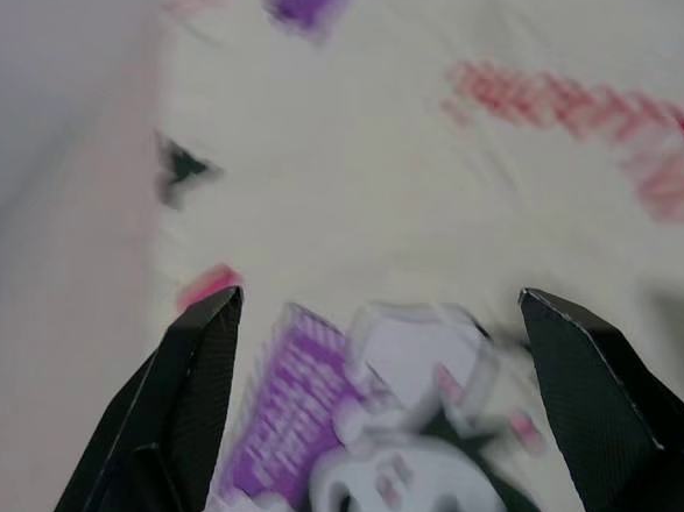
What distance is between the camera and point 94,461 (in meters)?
0.066

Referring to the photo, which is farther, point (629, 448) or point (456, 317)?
point (456, 317)

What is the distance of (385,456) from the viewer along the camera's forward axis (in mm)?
222

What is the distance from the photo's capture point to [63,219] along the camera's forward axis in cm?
85.0

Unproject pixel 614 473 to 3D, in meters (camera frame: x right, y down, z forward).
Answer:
(0.044, 0.035, 0.077)

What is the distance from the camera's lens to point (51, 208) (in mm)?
891

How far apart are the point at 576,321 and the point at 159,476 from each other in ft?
0.247

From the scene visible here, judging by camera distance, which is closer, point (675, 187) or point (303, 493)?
point (675, 187)

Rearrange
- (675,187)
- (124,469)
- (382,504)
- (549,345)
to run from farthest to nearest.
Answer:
(382,504) → (675,187) → (549,345) → (124,469)

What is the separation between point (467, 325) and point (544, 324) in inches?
3.87

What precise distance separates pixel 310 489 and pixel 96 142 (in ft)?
2.667

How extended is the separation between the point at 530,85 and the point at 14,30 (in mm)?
958

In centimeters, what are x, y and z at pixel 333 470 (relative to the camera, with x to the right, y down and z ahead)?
(-0.4, 10.9, 24.3)

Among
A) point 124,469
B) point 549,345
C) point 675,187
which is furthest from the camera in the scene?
point 675,187

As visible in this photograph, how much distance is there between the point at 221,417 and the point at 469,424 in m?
0.132

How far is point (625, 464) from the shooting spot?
0.074m

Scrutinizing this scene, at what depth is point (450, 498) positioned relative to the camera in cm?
19.4

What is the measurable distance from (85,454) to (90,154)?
915 millimetres

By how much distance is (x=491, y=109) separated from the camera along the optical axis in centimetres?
20.3

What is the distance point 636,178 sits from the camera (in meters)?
0.160

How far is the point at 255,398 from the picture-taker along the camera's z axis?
0.300m

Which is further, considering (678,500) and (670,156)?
(670,156)

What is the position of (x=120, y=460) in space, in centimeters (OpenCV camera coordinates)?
(-3.0, 2.8, 6.4)
